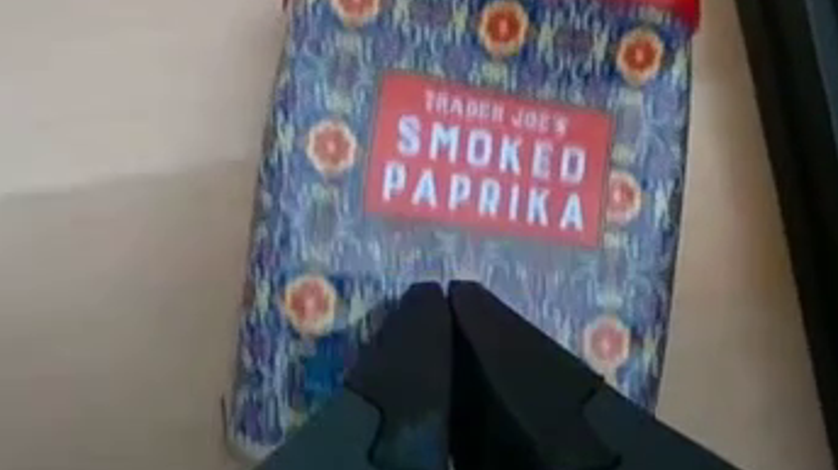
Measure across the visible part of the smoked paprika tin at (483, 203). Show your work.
Real span ≈ 6.6 cm
Edges: (261, 174), (676, 229)
Apparent span = √((676 - 261)² + (229 - 174)²) = 419 px
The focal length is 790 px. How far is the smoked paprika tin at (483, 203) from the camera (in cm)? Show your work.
Depth = focal length × real span / apparent span = 790 × 6.6 / 419 = 12.4 cm
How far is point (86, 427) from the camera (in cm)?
14.7
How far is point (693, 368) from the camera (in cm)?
17.1
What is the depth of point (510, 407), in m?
0.071
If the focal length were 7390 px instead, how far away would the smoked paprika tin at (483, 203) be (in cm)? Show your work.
Depth = focal length × real span / apparent span = 7390 × 6.6 / 419 = 116.4 cm
